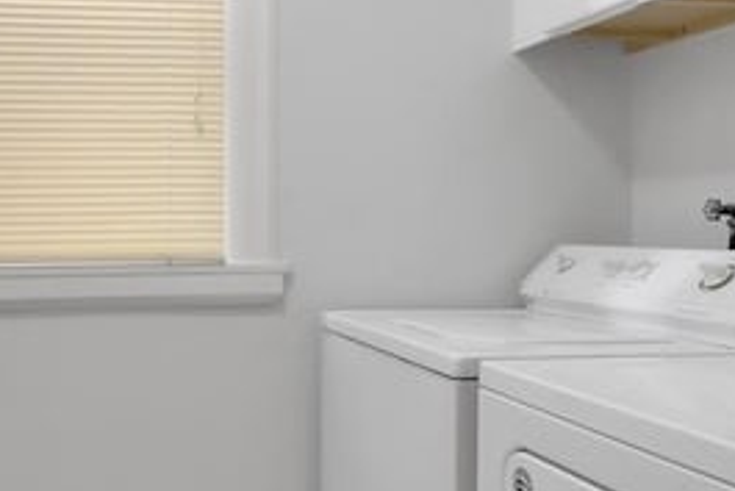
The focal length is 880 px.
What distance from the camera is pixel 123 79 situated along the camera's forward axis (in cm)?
188

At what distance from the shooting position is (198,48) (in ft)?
6.38

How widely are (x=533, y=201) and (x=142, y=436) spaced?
3.41 feet

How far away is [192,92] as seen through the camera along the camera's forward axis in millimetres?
1938

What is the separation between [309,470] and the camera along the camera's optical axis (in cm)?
197

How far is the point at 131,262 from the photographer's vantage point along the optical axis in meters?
1.87

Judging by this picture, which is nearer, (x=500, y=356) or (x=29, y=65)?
(x=500, y=356)

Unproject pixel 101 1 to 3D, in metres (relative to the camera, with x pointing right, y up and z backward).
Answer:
(-0.58, 0.54, -1.86)

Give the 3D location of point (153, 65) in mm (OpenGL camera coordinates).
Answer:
(-476, 402, -1907)

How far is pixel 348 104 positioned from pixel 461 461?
38.0 inches

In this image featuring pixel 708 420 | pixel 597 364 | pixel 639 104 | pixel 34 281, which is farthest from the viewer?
pixel 639 104

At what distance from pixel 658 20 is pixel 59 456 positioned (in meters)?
1.52

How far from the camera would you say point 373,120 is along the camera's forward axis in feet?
6.64

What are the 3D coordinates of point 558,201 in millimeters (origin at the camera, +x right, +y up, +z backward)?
(418, 100, -2166)

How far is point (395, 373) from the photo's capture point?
1.50 m

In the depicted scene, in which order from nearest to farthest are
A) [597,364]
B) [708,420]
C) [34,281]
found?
[708,420], [597,364], [34,281]

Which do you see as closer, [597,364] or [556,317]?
[597,364]

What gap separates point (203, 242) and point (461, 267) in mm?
590

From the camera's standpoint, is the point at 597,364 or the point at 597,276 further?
the point at 597,276

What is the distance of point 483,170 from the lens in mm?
2113

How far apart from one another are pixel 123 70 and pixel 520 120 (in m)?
0.91

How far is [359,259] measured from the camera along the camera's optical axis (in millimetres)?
2007

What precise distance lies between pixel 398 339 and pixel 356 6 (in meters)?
0.86
